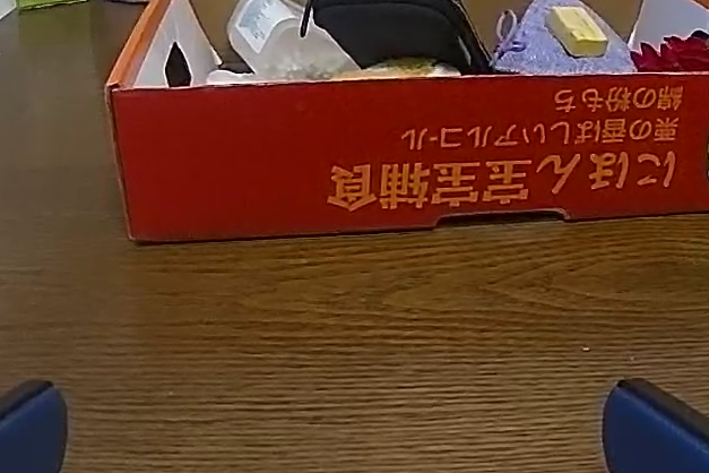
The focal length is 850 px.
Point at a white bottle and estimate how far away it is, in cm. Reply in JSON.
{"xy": [259, 27], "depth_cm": 49.3}
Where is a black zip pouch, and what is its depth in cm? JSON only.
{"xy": [400, 22], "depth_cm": 40.5}
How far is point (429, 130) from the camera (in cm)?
35.1
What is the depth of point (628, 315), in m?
0.314
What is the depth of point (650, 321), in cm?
31.0
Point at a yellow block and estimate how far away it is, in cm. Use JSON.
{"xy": [581, 33], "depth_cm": 43.7}
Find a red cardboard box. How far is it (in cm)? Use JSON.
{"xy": [457, 157], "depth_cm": 35.8}
